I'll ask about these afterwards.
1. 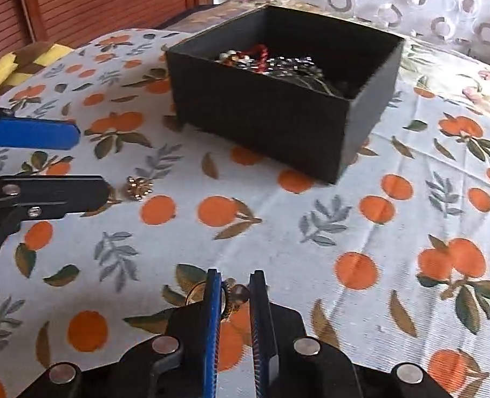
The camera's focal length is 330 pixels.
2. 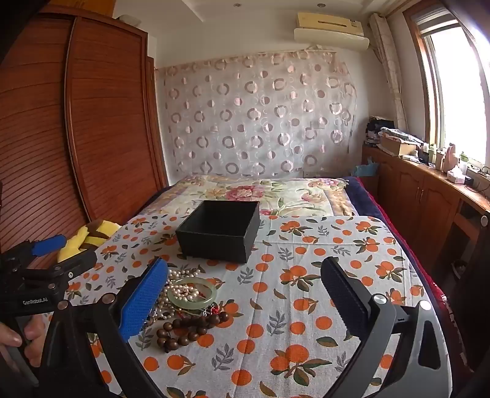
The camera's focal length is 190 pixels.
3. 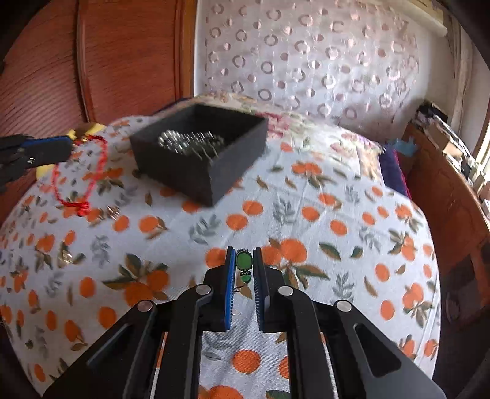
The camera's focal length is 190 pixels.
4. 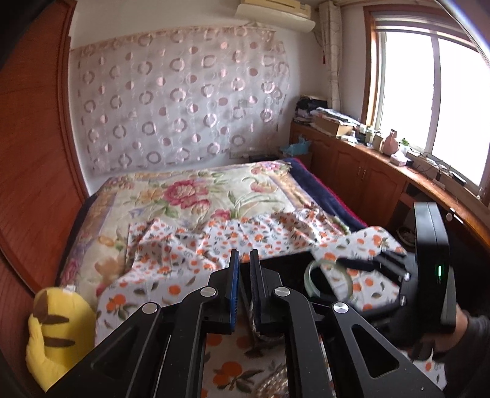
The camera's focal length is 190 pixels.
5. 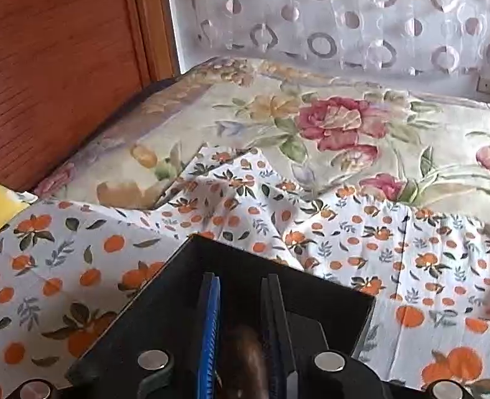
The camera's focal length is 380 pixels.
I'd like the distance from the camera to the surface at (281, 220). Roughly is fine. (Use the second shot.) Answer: 43 cm
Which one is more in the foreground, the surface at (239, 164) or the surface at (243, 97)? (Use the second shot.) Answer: the surface at (243, 97)
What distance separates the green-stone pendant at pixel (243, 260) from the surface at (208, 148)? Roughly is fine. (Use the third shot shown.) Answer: 15 cm
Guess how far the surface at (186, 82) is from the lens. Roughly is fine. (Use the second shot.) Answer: 184 cm
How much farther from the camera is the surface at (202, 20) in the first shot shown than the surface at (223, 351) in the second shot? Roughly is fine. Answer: 87 cm
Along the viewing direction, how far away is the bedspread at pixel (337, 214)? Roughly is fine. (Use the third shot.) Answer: 20 cm
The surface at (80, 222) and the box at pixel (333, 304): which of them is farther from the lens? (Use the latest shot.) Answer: the surface at (80, 222)
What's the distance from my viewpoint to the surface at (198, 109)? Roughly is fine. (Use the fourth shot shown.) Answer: 167 cm
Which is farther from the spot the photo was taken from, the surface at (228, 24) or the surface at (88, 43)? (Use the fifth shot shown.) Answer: the surface at (228, 24)
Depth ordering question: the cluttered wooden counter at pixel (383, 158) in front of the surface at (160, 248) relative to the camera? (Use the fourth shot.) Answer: no
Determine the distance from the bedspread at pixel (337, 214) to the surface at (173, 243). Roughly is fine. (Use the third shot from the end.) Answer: 18 cm
